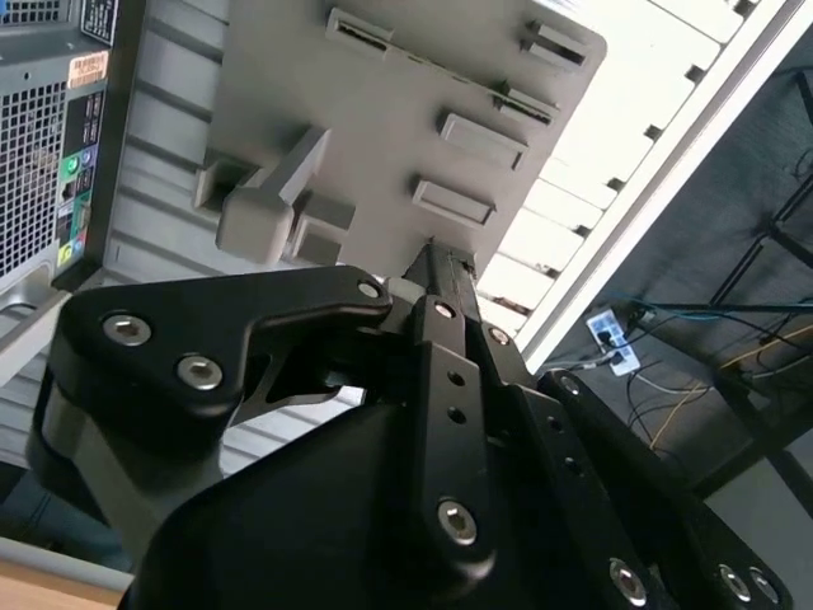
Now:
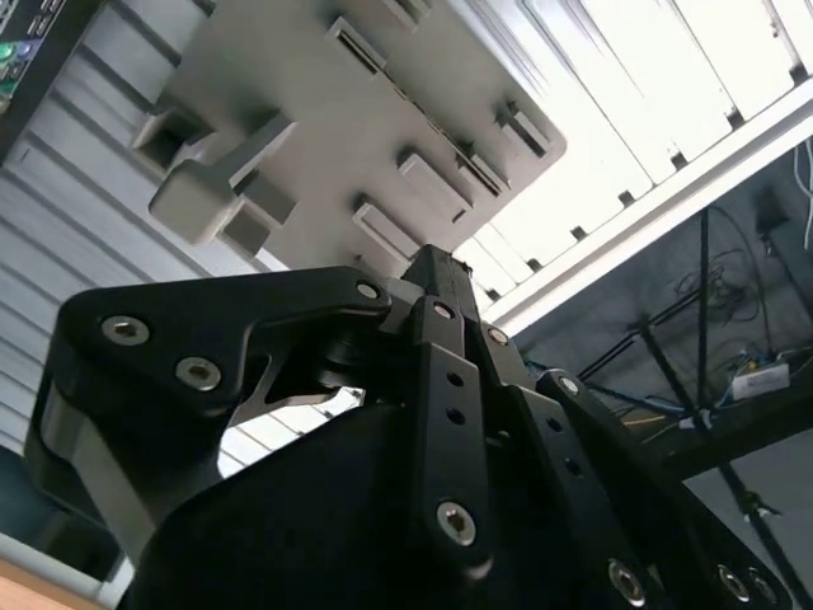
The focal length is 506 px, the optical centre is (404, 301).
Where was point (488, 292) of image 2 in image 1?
[576, 230]
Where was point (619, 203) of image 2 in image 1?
[688, 83]
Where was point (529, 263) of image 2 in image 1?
[609, 184]
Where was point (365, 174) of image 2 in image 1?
[410, 154]
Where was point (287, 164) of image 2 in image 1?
[336, 175]
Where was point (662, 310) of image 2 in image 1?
[785, 202]
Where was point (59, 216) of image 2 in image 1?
hidden
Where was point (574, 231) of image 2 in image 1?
[648, 132]
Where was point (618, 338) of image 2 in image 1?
[744, 249]
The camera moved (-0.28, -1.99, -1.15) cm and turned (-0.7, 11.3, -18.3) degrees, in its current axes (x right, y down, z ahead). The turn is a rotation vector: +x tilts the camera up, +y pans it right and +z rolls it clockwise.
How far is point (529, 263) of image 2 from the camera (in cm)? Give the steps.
Match in image 1: (609, 184)
Lens distortion: small
With the camera's turn undone = (609, 184) rotated by (0.7, -11.3, 18.3) degrees = (527, 236)
Shift in y = 236 - 263 = -27 px
Pixels from centre = 236 - 301 = -65 px
Depth = (focal length · move down - pixels from centre · move ahead) / shift = (506 · (-1.99) - (-65) · (-1.15)) / (-27) = (-1006.94 - 74.75) / (-27) = -1081.69 / (-27) = 40.1 cm
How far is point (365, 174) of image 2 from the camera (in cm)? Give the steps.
Match in image 1: (410, 154)
Lens distortion: small
With the camera's turn undone = (410, 154) rotated by (0.7, -11.3, 18.3) degrees = (359, 140)
Shift in y = 140 - 174 = -34 px
Pixels from centre = 140 - 301 = -161 px
Depth = (focal length · move down - pixels from centre · move ahead) / shift = (506 · (-1.99) - (-161) · (-1.15)) / (-34) = (-1006.94 - 185.15) / (-34) = -1192.09 / (-34) = 35.1 cm
